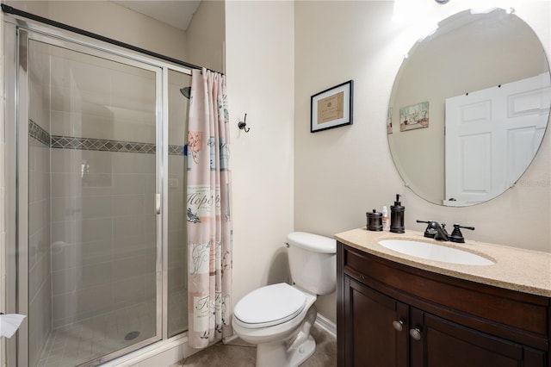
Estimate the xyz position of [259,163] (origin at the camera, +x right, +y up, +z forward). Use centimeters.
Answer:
(-13, 17, 180)

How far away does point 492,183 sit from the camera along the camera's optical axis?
0.99 metres

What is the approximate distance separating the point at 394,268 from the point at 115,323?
75.0 inches

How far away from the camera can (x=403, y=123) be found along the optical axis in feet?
4.21

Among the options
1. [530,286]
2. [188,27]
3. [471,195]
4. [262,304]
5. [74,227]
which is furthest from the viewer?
[188,27]

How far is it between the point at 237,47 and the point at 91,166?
4.60ft

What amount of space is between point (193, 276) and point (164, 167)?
746mm

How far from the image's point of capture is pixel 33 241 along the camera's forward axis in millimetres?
1193

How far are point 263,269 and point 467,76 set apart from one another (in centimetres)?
178

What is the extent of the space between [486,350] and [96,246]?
222cm

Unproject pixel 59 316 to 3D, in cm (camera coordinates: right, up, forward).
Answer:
(-155, -95, 156)

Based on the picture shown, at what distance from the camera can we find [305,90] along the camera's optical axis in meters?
1.89

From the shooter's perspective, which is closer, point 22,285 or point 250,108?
point 22,285

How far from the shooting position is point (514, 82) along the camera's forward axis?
3.05 ft

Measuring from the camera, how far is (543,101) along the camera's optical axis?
87 centimetres

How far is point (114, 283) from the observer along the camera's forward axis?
5.47ft

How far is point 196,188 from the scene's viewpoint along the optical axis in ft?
4.55

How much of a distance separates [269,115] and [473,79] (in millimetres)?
1287

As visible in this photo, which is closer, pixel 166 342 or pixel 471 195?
pixel 471 195

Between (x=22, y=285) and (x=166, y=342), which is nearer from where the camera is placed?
(x=22, y=285)

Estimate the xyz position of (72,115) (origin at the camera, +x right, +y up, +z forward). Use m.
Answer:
(-1.45, 0.49, 1.56)

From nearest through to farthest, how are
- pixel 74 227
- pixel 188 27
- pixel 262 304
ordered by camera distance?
1. pixel 262 304
2. pixel 74 227
3. pixel 188 27

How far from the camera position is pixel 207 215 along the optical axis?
1.39 metres
